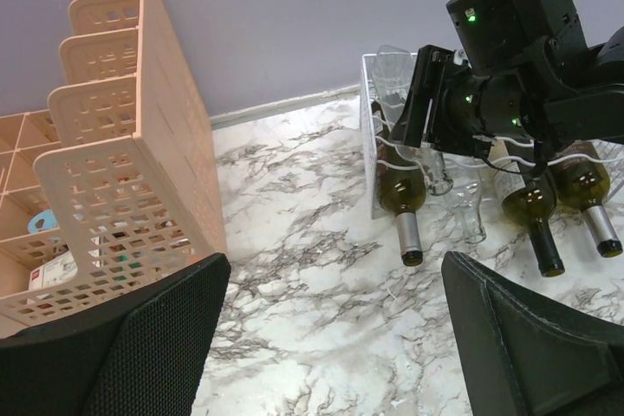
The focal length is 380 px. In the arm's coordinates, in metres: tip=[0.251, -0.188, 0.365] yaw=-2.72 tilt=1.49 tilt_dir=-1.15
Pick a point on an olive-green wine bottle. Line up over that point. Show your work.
Olive-green wine bottle: at (402, 188)
Spot straight below the gripper: (341, 405)
Error right in the image ≈ 0.083 m
Error up in the image ≈ 0.260 m
Image right, in the arm's axes = (cos(yaw), sin(yaw)) = (cos(-2.72), sin(-2.72)) = (-0.912, -0.409)
Image up, in the arm's axes = (-sin(yaw), cos(yaw)) = (0.409, -0.912)
Move = error right × image right + error up × image up = 0.083 × (-0.912, -0.409) + 0.260 × (0.409, -0.912) = (0.031, -0.271) m
Target = tip + move = (0.251, -0.188) + (0.031, -0.271) = (0.282, -0.459) m
Length of the move = √(0.031² + (-0.271)²) = 0.273 m
Lined up before the move (within 0.02 m)? 0.273 ≥ 0.02, so no
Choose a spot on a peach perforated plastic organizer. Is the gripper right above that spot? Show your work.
Peach perforated plastic organizer: at (103, 159)
Spot straight below the gripper: (341, 405)
Error right in the image ≈ -0.195 m
Error up in the image ≈ 0.144 m
Image right, in the arm's axes = (cos(yaw), sin(yaw)) = (cos(-2.72), sin(-2.72)) = (-0.912, -0.409)
Image up, in the arm's axes = (-sin(yaw), cos(yaw)) = (0.409, -0.912)
Move = error right × image right + error up × image up = -0.195 × (-0.912, -0.409) + 0.144 × (0.409, -0.912) = (0.237, -0.052) m
Target = tip + move = (0.251, -0.188) + (0.237, -0.052) = (0.488, -0.240) m
Length of the move = √(0.237² + (-0.052)²) = 0.243 m
Lined up (within 0.02 m)? 0.243 ≥ 0.02, so no
